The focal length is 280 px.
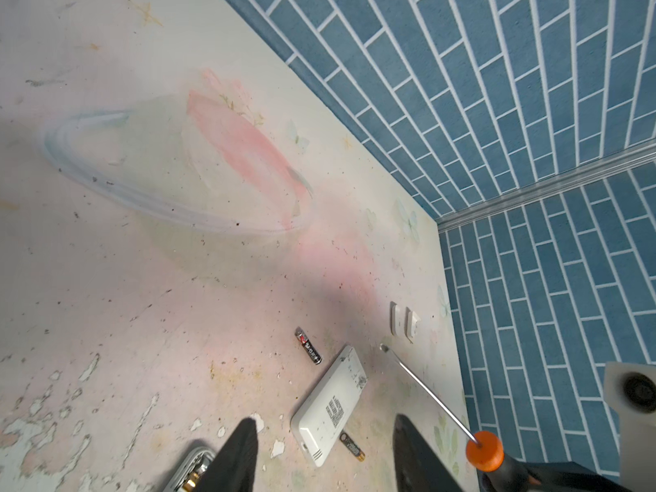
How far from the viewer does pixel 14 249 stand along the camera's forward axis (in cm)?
15.9

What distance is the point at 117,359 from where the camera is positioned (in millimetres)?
179

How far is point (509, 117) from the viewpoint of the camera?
1.893 ft

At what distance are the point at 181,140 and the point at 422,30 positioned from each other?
1.276ft

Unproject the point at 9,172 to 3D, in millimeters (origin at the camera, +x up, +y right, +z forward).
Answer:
(42, -195, 169)

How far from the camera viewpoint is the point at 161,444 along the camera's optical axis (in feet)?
0.600

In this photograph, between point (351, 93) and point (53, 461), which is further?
point (351, 93)

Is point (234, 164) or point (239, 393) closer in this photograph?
point (239, 393)

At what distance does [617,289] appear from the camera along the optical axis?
609 millimetres

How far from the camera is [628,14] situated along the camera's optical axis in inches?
16.89

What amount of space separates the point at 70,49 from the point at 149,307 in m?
0.192

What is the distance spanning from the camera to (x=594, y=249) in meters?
0.657

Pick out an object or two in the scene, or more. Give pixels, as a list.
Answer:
- clear bowl [177,170]

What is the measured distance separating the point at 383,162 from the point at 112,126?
0.565 m

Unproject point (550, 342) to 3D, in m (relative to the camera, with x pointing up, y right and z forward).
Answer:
(-0.217, 0.529, 0.653)

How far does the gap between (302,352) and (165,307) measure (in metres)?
0.153

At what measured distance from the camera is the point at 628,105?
559 mm

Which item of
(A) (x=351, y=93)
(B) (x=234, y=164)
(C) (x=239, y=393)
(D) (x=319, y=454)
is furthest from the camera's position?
(A) (x=351, y=93)
